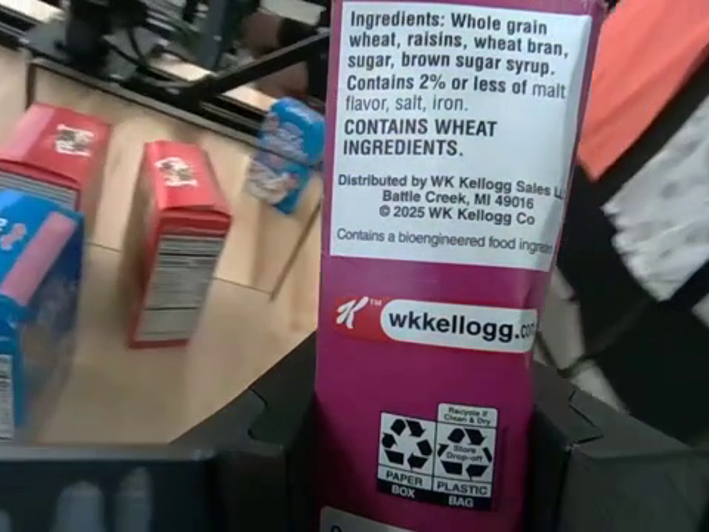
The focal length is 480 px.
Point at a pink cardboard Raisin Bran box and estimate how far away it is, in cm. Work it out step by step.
Position in the image: (460, 74)
Edge pixels: (322, 260), (549, 269)
Size in pixels = √((549 - 322)² + (269 - 260)²) = 227 px
Real size ≈ 3.4 cm
Distance from the camera = focal length × real size / size in pixels = 480 × 3.4 / 227 = 7.2 cm
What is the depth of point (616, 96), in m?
2.762
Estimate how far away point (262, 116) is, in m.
0.756
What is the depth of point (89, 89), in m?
0.624
